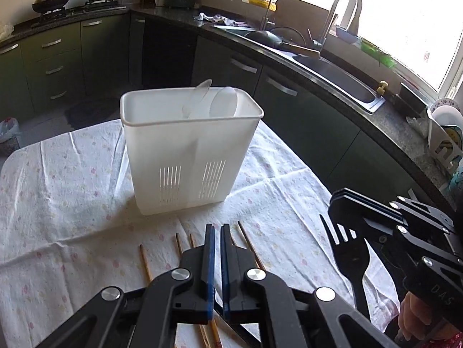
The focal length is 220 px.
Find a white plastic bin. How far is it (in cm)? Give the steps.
Position in the image: (183, 163)
Opposite edges: (128, 155), (253, 132)
Apparent size = √((253 - 128)² + (155 - 132)²) = 127 px
Actual size ≈ 13.4 cm
Depth = focal length · actual size / apparent size = 220 · 13.4 / 127 = 23.2 cm
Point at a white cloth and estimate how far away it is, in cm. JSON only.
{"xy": [69, 231], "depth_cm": 25.3}
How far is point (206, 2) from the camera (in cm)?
139.5
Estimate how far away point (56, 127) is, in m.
1.38
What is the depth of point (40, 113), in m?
1.31
